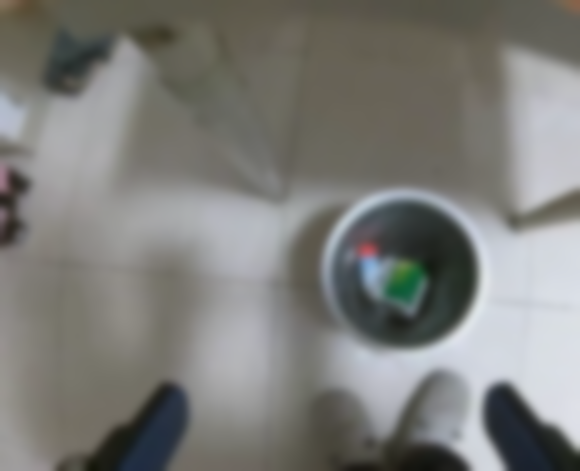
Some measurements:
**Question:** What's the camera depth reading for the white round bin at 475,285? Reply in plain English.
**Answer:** Seen from the camera, the white round bin at 475,285 lies at a depth of 0.475 meters.

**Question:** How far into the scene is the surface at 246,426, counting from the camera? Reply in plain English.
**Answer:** The picture puts the surface at 246,426 at a depth of 0.720 meters.

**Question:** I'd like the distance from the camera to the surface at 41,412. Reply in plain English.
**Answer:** Measured from the camera, the surface at 41,412 is 0.776 meters away.

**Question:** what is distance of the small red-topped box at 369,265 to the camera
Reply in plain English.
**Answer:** The small red-topped box at 369,265 has a depth from the camera of 0.652 meters.

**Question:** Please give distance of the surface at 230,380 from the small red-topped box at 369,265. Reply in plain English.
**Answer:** Taking depth into account, the surface at 230,380 and the small red-topped box at 369,265 are 0.382 meters apart.

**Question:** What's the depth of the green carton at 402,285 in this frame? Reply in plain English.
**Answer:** The distance from the camera to the green carton at 402,285 comes out to 0.613 meters.

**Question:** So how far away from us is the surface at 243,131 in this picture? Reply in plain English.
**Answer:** The z-distance from the camera to the surface at 243,131 is 0.414 meters.

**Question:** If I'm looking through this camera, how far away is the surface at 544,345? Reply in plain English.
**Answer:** From the lens, the surface at 544,345 is about 0.677 meters away.

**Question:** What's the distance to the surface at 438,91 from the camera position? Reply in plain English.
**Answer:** The distance from the camera to the surface at 438,91 is 0.789 meters.

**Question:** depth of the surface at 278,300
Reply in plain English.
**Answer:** Measured from the camera, the surface at 278,300 is 0.753 meters away.

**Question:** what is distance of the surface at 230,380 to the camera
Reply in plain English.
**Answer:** Along the camera's viewing axis, the surface at 230,380 is 0.738 meters out.

